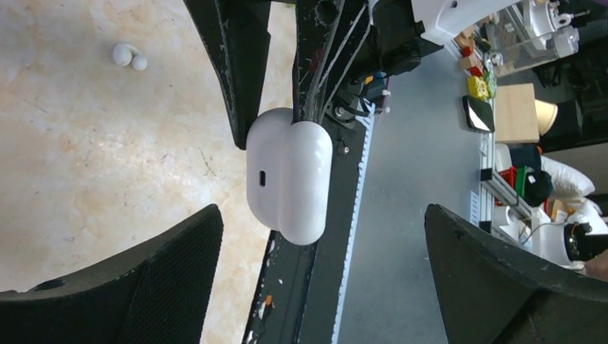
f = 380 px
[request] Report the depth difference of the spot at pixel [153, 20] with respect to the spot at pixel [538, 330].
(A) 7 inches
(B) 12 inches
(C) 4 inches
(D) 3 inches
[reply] (B)
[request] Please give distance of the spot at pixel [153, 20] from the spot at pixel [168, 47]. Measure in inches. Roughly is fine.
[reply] 1 inch
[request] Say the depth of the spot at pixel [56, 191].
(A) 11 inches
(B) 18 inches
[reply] (A)
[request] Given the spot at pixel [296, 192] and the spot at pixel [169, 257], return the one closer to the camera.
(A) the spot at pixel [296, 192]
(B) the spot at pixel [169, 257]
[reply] (B)
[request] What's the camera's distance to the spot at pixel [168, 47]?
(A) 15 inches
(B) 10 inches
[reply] (A)
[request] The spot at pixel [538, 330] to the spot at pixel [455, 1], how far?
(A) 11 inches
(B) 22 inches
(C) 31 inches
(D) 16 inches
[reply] (D)
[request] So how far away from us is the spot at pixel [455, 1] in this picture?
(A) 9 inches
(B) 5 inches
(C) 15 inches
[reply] (C)
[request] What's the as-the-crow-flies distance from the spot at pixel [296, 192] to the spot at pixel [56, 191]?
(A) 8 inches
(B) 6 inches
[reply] (A)
